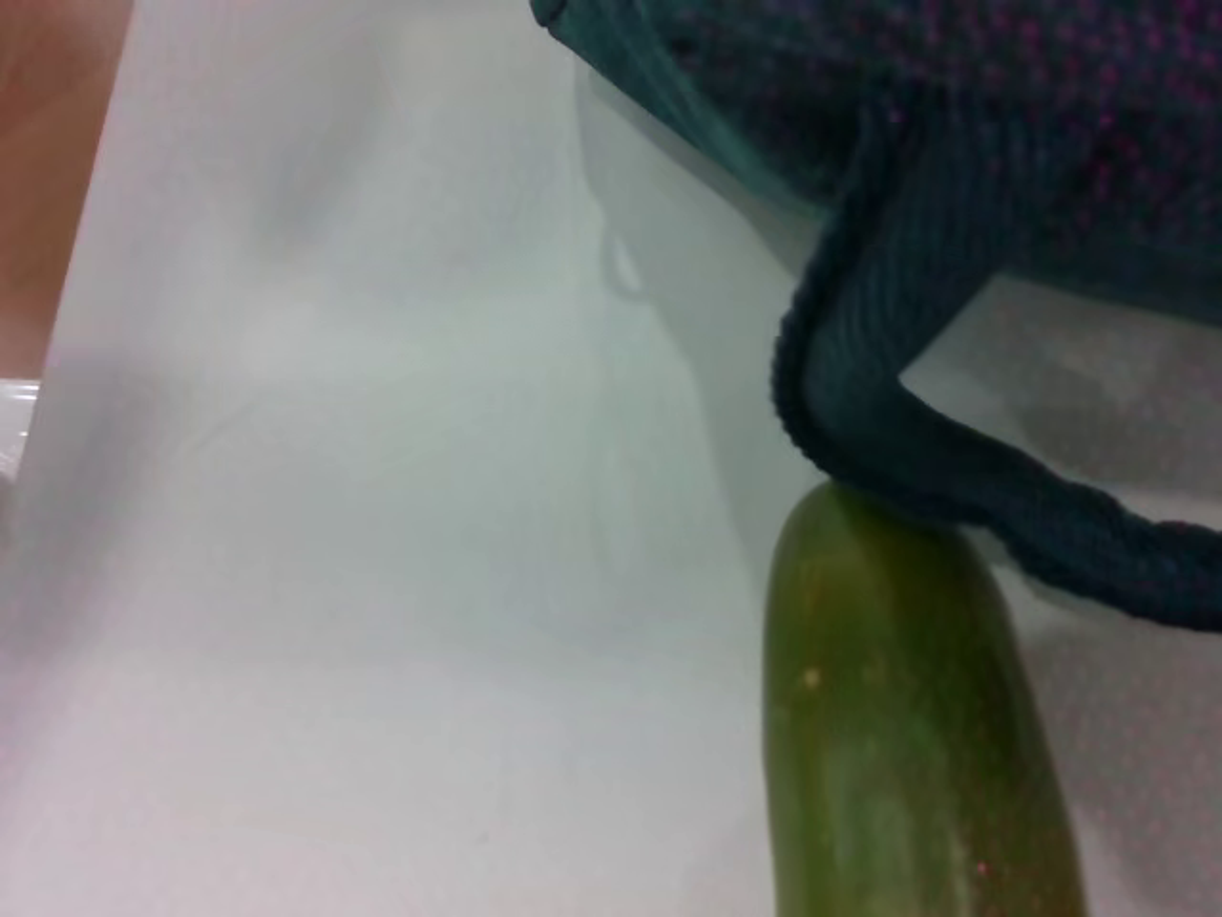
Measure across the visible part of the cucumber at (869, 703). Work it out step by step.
True size ≈ 4.2 cm
Edge pixels: (763, 710), (1032, 694)
Apparent size = √((1032 − 763)² + (710 − 694)²) = 269 px
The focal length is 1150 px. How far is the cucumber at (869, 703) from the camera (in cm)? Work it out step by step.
Depth = focal length × true size ÷ apparent size = 1150 × 4.2 ÷ 269 = 18.0 cm
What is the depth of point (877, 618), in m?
0.180
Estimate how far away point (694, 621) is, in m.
0.221
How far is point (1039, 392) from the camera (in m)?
0.227
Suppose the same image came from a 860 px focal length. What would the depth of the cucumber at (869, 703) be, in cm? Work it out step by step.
Depth = focal length × true size ÷ apparent size = 860 × 4.2 ÷ 269 = 13.4 cm
